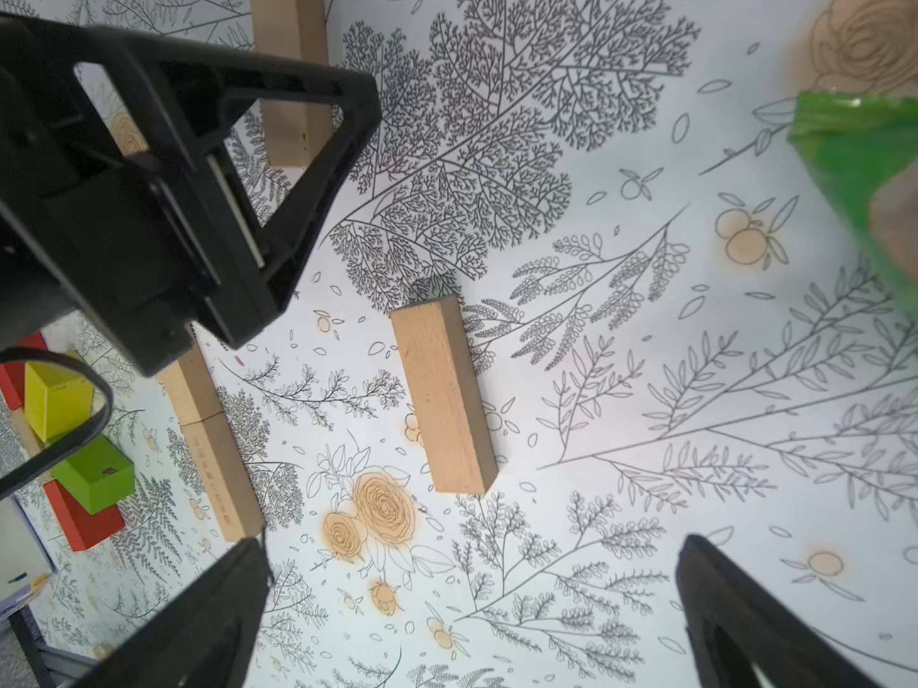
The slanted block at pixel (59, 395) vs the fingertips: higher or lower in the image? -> higher
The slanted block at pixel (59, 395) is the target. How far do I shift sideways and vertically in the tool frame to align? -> left: 30.8 cm; down: 10.2 cm
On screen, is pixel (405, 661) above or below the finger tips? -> below
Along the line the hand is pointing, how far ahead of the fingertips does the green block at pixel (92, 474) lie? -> 17.0 cm
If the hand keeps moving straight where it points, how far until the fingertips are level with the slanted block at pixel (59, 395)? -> 19.4 cm
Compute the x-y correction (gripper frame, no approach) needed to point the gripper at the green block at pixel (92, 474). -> left: 28.3 cm; down: 15.2 cm
